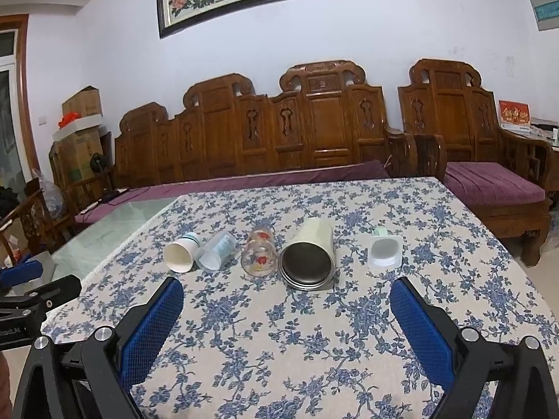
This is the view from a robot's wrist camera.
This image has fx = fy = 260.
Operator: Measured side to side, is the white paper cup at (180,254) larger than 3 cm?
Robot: yes
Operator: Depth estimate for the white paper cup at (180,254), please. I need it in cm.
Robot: 49.0 cm or so.
